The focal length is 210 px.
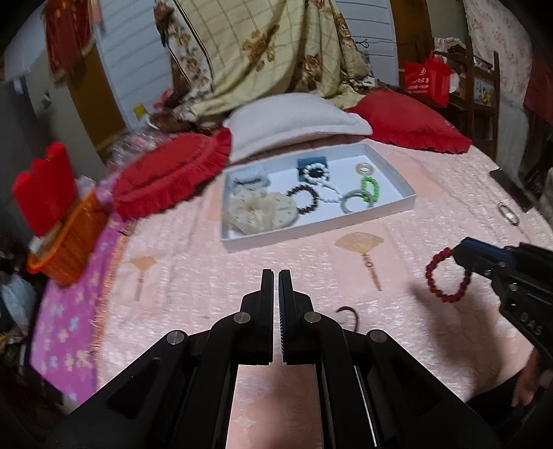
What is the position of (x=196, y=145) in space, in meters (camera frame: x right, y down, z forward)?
(-0.199, -0.208, 0.496)

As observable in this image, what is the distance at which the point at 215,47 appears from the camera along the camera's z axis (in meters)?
0.737

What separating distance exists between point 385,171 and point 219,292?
0.389 metres

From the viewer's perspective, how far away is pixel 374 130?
511mm

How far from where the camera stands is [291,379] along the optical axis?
0.623ft

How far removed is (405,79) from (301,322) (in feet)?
5.124

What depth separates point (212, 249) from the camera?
346mm

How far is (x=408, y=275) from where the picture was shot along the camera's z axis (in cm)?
24.4

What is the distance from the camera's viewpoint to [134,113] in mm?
958

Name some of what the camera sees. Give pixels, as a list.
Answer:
- bracelet (446, 276)
- dark cord necklace (349, 314)

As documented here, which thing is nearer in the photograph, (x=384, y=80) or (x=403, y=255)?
(x=403, y=255)

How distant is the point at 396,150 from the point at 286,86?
26.09 inches

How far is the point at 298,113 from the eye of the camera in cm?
48.9

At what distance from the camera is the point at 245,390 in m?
0.186

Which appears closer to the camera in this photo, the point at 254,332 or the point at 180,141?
the point at 254,332

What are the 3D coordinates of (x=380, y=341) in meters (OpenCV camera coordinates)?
(0.039, 0.042, 0.062)

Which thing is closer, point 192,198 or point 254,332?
point 254,332

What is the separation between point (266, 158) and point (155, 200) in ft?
0.968
